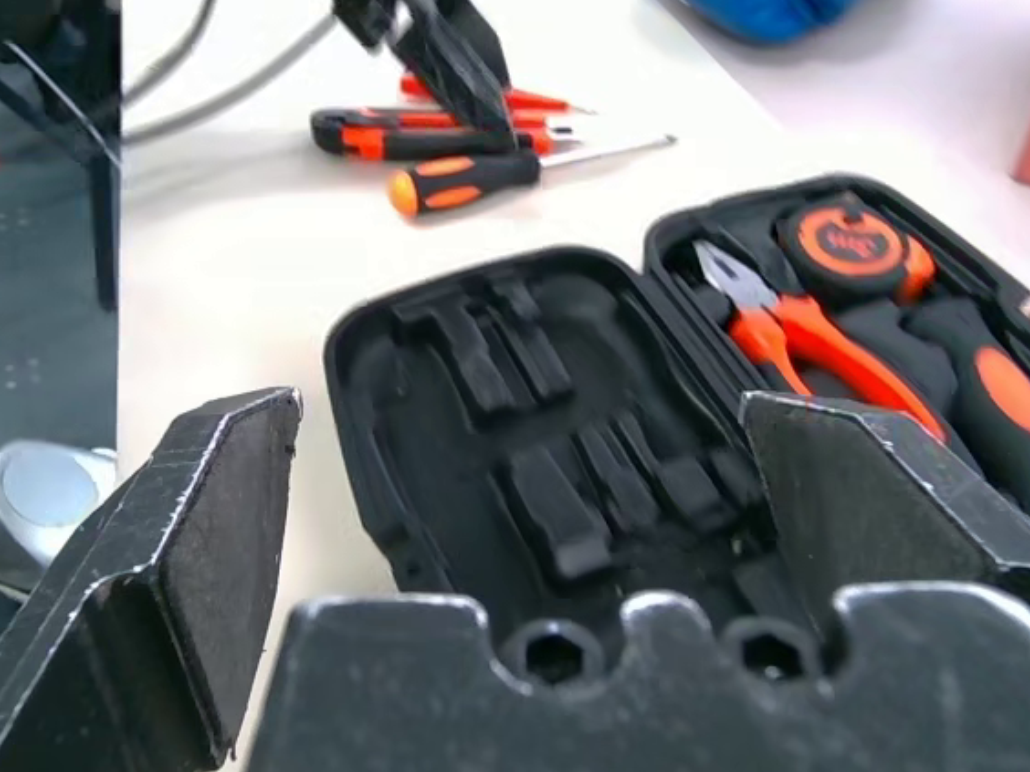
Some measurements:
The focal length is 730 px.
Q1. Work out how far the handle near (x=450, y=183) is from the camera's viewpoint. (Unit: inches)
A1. 14.6 in

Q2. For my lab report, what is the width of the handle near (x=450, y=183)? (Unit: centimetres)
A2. 2.3 cm

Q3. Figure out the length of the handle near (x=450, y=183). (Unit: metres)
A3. 0.085 m

